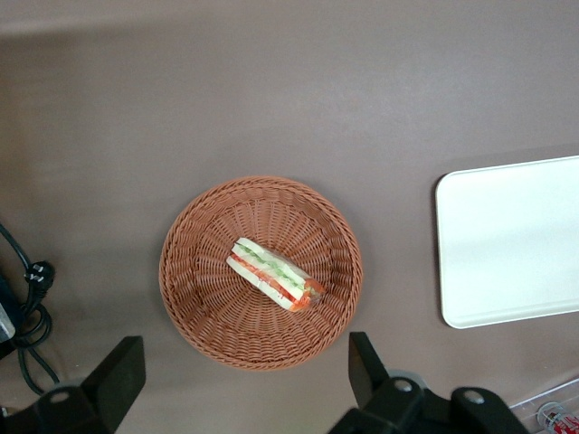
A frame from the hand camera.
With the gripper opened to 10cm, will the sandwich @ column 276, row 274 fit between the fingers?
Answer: yes
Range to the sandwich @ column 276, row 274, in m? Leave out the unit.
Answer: 0.468
